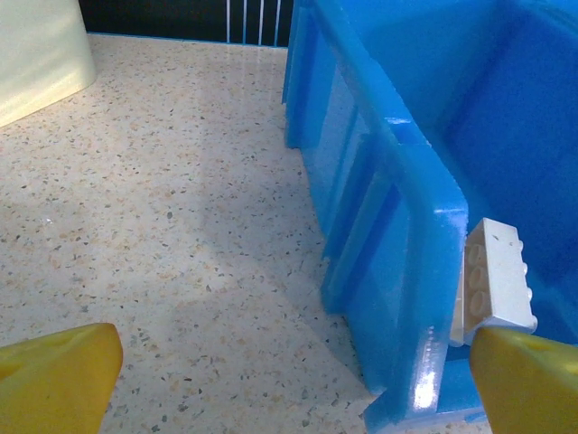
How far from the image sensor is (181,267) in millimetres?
193

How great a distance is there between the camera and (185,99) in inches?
11.82

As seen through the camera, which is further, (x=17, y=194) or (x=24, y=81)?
(x=24, y=81)

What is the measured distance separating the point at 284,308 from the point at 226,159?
0.122 meters

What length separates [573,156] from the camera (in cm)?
17.5

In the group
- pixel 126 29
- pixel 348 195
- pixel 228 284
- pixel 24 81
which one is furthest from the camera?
pixel 126 29

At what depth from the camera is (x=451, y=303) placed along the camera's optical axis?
0.096 m

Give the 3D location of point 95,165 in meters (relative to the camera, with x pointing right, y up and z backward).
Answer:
(-0.131, 0.035, -0.236)

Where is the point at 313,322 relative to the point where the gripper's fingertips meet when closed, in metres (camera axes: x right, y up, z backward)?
(0.012, -0.020, -0.089)

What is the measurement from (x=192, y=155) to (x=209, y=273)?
0.100 meters

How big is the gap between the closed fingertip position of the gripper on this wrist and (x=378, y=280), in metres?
0.053

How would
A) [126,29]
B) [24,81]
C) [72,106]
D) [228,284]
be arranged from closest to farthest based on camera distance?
[228,284] → [24,81] → [72,106] → [126,29]

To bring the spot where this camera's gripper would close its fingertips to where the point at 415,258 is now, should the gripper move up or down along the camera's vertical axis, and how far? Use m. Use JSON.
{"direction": "up", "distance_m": 0.023}

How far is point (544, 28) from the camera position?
204 mm

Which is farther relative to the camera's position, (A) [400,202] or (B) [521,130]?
(B) [521,130]

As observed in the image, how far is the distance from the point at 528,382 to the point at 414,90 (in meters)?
0.253

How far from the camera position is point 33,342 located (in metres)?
0.078

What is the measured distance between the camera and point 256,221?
22.1cm

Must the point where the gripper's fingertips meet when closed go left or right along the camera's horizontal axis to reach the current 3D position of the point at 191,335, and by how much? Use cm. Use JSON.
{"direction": "left", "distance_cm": 4.8}

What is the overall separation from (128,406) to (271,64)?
322mm

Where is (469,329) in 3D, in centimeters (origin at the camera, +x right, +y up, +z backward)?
(8.6, -5.4, -16.6)

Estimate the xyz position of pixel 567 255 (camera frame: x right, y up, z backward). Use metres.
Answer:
(0.139, -0.019, -0.173)

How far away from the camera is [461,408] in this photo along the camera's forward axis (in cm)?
11.9

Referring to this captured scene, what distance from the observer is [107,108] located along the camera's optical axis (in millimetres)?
278

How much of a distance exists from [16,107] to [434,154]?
28.9 cm

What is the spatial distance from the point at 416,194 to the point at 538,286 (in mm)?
149

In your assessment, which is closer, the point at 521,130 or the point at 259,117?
the point at 521,130
